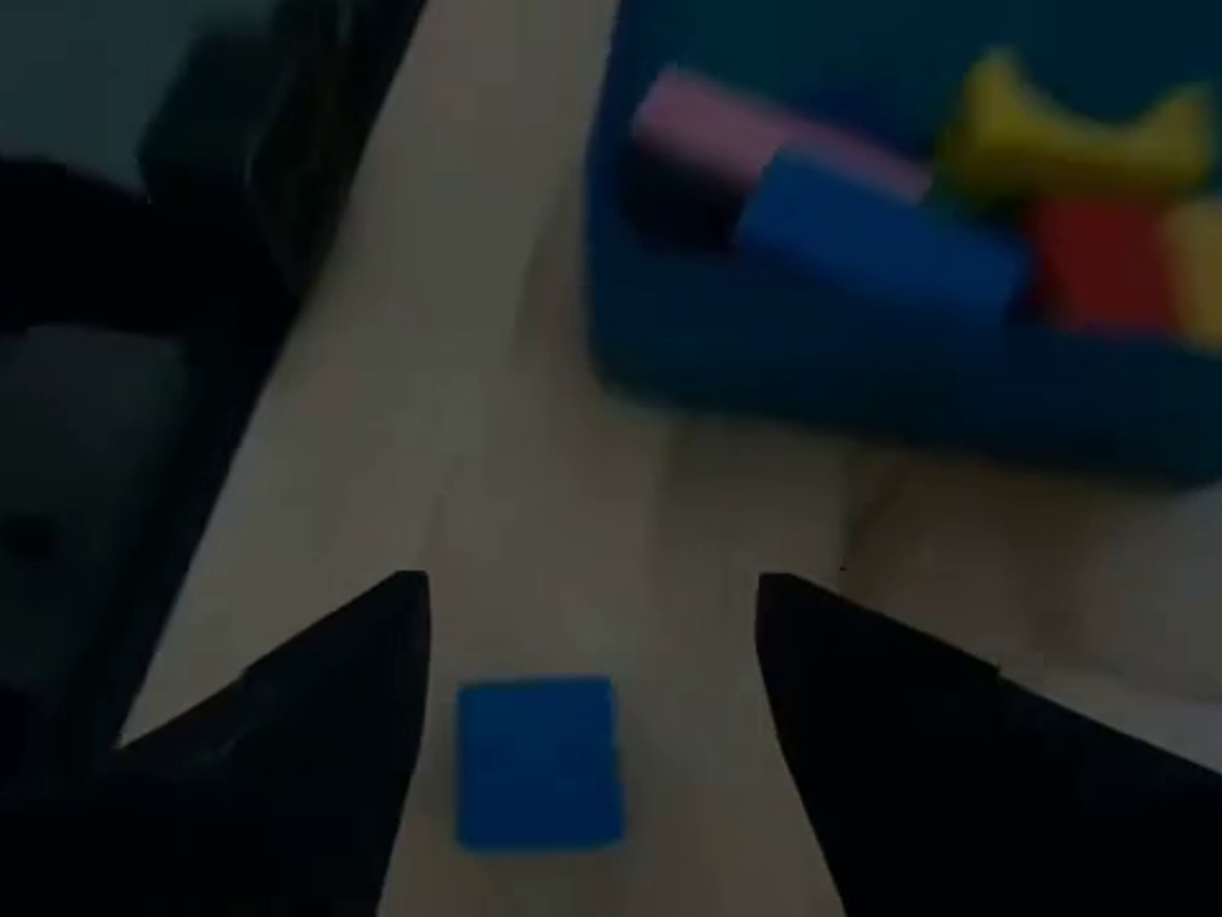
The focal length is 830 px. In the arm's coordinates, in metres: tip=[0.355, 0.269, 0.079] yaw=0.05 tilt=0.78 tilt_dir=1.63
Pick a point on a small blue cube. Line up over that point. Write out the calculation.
Small blue cube: at (540, 760)
Spot straight below the gripper: (579, 672)
Gap right in the picture ≈ -0.007 m
Gap up in the picture ≈ -0.017 m
Picture right, in the arm's axes = (cos(yaw), sin(yaw)) = (cos(0.05), sin(0.05)) = (0.999, 0.050)
Picture up, in the arm's axes = (-sin(yaw), cos(yaw)) = (-0.050, 0.999)
Move = gap right × picture right + gap up × picture up = -0.007 × (0.999, 0.050) + (-0.017) × (-0.050, 0.999) = (-0.006, -0.017) m
Goal = tip + move = (0.355, 0.269) + (-0.006, -0.017) = (0.349, 0.252) m
Length of the move = √((-0.006)² + (-0.017)²) = 0.018 m
Lined up before moving (within 0.02 m)? 0.018 < 0.02, so yes
